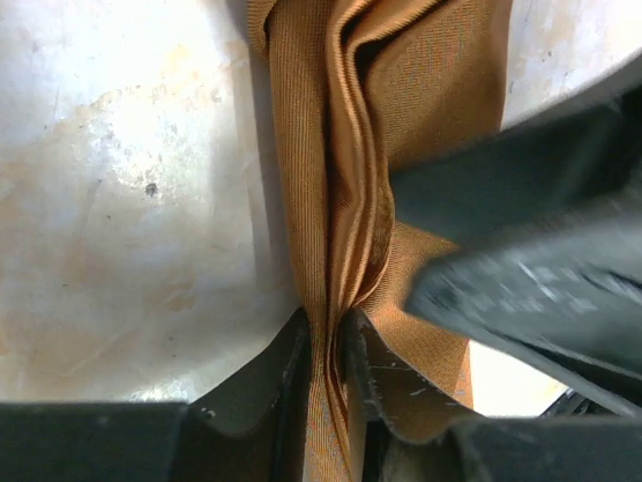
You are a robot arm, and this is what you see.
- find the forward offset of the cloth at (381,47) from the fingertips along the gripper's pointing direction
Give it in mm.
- around 38 millimeters
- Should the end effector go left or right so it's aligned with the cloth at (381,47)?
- right
